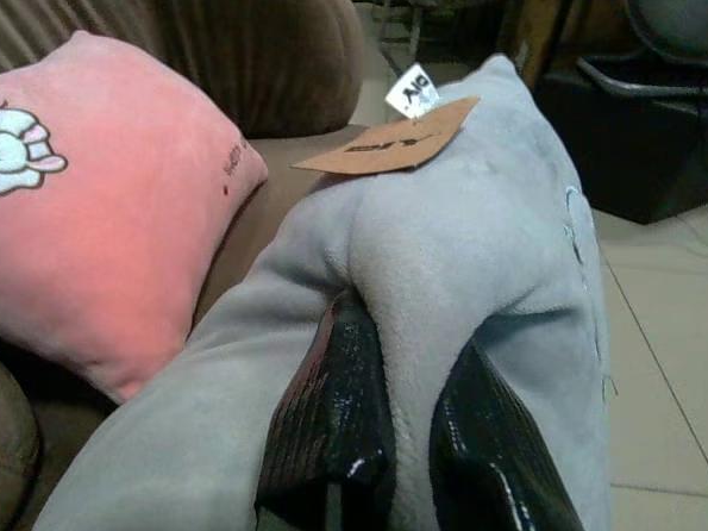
Which is closer: the grey pillow at 476,266, the point at 137,364?
a) the grey pillow at 476,266 b) the point at 137,364
a

What is the Euclidean distance between the grey pillow at 476,266 and the point at 164,12?
a) 131.6 cm b) 43.2 cm c) 75.4 cm
c

Please tell me the depth of the point at 279,205 as seen from the camera.
a) 61.7 cm b) 37.1 cm
a

Depth to the point at 164,12, please.
a) 6.5 cm b) 14.2 cm c) 68.1 cm d) 31.1 cm
c

How far does the camera sit from the point at 380,233?
a) 14.9 cm b) 9.1 cm
b

Roughly how far is the point at 564,373 from the point at 137,364 in the actual scene?
a) 32.0 cm b) 67.0 cm
a

Which has the larger depth value, the point at 584,292 or the point at 276,462?
a) the point at 276,462 b) the point at 584,292
b

